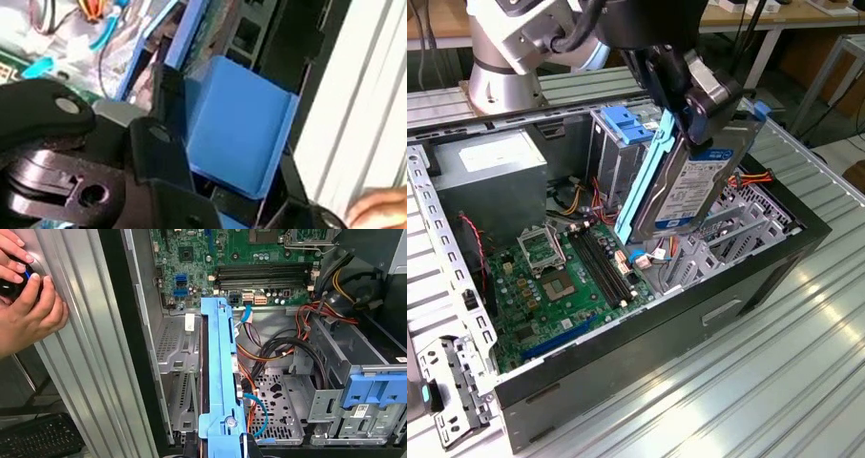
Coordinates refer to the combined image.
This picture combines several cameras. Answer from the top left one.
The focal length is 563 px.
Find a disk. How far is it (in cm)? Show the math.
Location: (239, 135)
Endpoints: (186, 103), (281, 149)
Span in the image = √((281 - 186)² + (149 - 103)²) = 106 px
Real span ≈ 2.7 cm
Depth = focal length · real span / span in the image = 563 · 2.7 / 106 = 14.3 cm
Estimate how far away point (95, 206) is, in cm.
11.3
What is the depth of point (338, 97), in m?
0.523
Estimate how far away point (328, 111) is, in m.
0.521
